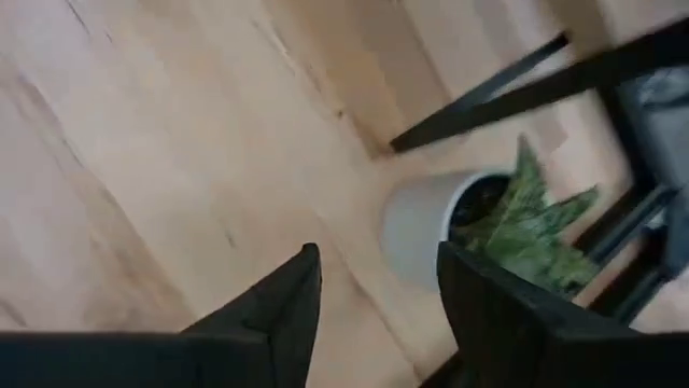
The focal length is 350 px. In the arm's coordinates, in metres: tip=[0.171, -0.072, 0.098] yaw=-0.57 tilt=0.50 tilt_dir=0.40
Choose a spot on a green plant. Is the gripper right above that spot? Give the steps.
Green plant: at (512, 236)
Where the gripper would land: (311, 234)
Offset right in the image ≈ 0.075 m
Offset up in the image ≈ 0.003 m
Image right, in the arm's axes = (cos(yaw), sin(yaw)) = (cos(-0.57), sin(-0.57)) = (0.842, -0.540)
Image up, in the arm's axes = (-sin(yaw), cos(yaw)) = (0.540, 0.842)
Move = offset right · image right + offset up · image up = 0.075 · (0.842, -0.540) + 0.003 · (0.540, 0.842) = (0.065, -0.038) m
Target = tip + move = (0.171, -0.072) + (0.065, -0.038) = (0.236, -0.110) m
Distance to move = √(0.065² + (-0.038)²) = 0.075 m
Lined up (within 0.02 m)? 0.075 ≥ 0.02, so no
